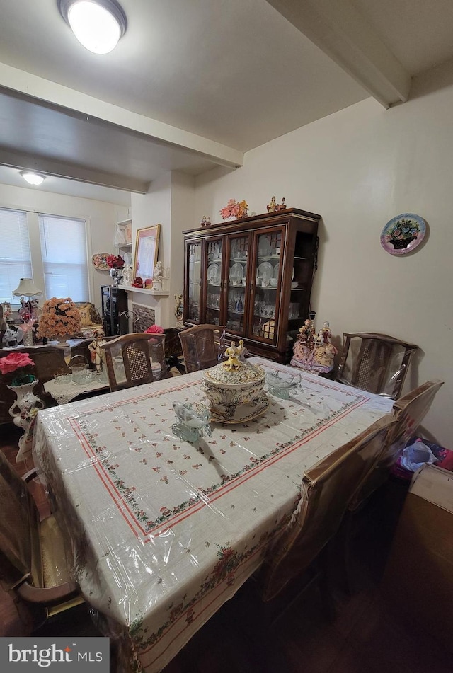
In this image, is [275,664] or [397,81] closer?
[275,664]

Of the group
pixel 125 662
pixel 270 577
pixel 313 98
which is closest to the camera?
pixel 125 662

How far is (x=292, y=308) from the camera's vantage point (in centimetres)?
237

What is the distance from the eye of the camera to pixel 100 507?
722mm

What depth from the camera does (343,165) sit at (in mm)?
2113

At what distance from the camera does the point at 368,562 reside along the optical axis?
4.33 feet

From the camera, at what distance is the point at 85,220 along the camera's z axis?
5.22 metres

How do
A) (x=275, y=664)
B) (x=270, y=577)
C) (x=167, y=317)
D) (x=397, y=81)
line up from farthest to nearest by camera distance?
(x=167, y=317) → (x=397, y=81) → (x=275, y=664) → (x=270, y=577)

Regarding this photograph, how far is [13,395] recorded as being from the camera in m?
1.94

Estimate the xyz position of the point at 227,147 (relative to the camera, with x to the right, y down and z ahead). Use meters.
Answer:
(0.01, -1.96, 2.79)

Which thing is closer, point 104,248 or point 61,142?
point 61,142

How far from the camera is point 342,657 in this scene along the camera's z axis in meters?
0.98

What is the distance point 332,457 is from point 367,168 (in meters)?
2.15

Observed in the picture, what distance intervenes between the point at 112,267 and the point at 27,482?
471 centimetres

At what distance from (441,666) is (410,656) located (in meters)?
0.10

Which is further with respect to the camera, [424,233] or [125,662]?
[424,233]

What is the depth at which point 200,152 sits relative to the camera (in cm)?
263

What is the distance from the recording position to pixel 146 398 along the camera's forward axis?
1327mm

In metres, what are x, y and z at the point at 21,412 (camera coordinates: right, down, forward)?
(-1.33, 0.49, 1.75)

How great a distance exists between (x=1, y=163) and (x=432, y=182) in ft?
14.0

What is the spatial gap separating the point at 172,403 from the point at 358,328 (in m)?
1.61

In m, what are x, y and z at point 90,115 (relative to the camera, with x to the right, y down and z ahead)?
(-1.06, -1.71, 2.10)

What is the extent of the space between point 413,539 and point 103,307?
17.4 feet
